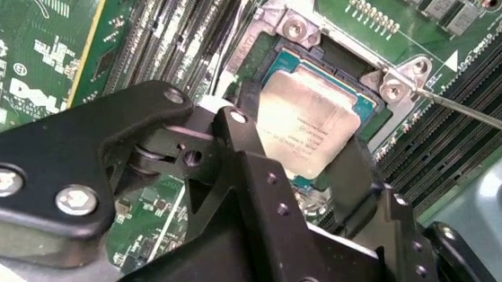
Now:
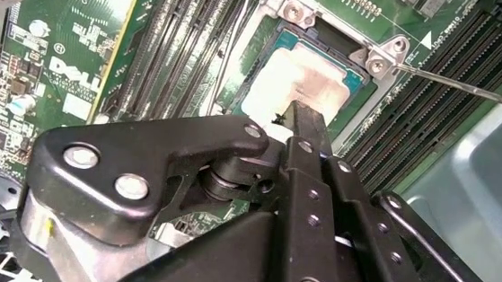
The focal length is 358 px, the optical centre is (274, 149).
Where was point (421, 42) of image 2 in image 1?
[445, 63]
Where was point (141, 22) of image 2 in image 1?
[110, 41]
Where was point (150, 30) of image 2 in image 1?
[125, 48]
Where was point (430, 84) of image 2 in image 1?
[454, 112]
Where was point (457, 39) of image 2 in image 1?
[489, 60]
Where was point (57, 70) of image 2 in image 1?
[20, 94]
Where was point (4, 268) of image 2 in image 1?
out of view
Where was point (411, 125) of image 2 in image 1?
[431, 156]
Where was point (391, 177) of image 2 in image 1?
hidden
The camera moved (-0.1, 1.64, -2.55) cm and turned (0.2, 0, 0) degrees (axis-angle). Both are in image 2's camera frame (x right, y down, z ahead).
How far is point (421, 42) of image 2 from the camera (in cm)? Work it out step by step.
Match in image 1: (445, 63)
Lens distortion: small
Without the rotation = (445, 63) rotated by (-0.2, 0, 0) degrees = (445, 64)
Parallax in x = 445 − 421 = 24 px
Pixels from centre = 445 − 274 = 171 px
Depth = (focal length × move right − pixels from centre × move ahead) / parallax = (358 × (-0.1) − 171 × (-2.55)) / 24 = (-35.8 − (-436.05)) / 24 = 400.25 / 24 = 16.7 cm
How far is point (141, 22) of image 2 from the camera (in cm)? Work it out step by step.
Match in image 1: (110, 41)
Lens distortion: small
Without the rotation = (110, 41) rotated by (-0.2, 0, 0) degrees = (110, 42)
Parallax in x = 110 − 141 = -31 px
Pixels from centre = 110 − 274 = -164 px
Depth = (focal length × move right − pixels from centre × move ahead) / parallax = (358 × (-0.1) − (-164) × (-2.55)) / (-31) = (-35.8 − 418.2) / (-31) = -454 / (-31) = 14.6 cm
